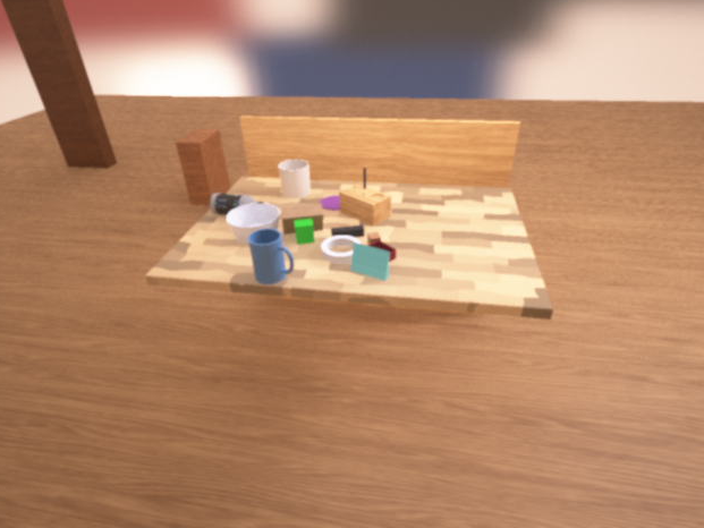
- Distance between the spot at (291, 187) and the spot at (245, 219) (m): 0.216
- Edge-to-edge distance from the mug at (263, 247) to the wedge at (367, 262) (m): 0.143
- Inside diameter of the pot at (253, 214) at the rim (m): 0.141
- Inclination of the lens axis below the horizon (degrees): 34
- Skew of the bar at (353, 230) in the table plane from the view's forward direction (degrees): 81
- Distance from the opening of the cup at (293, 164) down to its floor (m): 0.092
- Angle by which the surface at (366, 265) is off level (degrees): 75
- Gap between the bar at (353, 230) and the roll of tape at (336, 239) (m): 0.020
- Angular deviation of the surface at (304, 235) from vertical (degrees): 0
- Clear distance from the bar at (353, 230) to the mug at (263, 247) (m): 0.178
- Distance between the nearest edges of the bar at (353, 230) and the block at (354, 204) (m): 0.046
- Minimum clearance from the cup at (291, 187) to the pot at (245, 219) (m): 0.170
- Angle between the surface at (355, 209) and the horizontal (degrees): 90
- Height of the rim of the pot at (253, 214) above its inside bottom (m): 0.060
